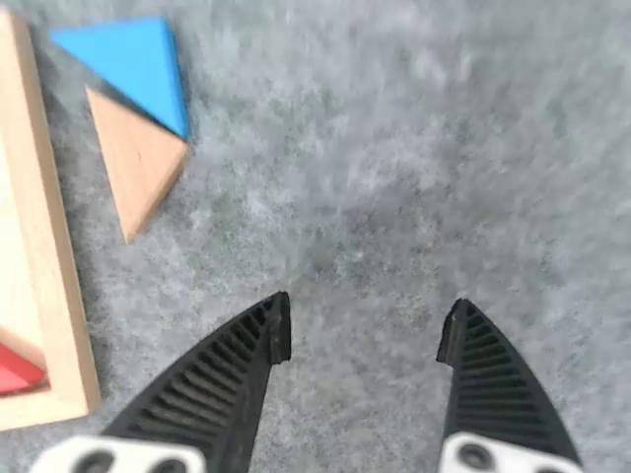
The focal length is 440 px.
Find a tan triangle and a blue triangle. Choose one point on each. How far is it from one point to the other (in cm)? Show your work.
Tan triangle: at (143, 157), depth ≈ 13.4 cm
Blue triangle: at (132, 54), depth ≈ 13.2 cm
Offset in the image plane ≈ 3.0 cm
Depth offset = 13.4 − 13.2 = 0.2 cm
Straight-line distance = √(offset in the image plane² + depth offset²) = √(3.0² + 0.2²) = 3.0 cm
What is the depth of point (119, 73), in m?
0.132
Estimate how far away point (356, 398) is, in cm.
15.1
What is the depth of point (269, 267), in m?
0.146
